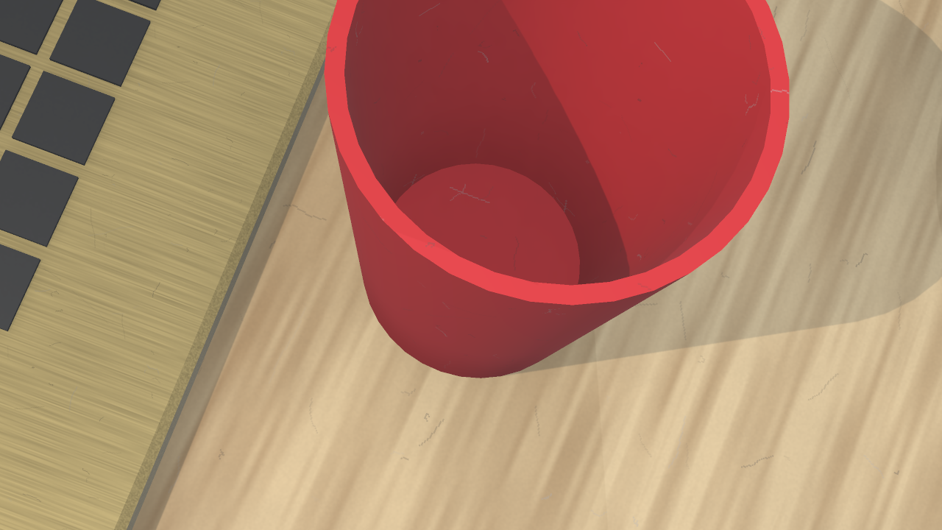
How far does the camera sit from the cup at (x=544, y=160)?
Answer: 33.3cm
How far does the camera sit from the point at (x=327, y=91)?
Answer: 23.2cm
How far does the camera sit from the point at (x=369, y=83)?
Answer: 26.7cm
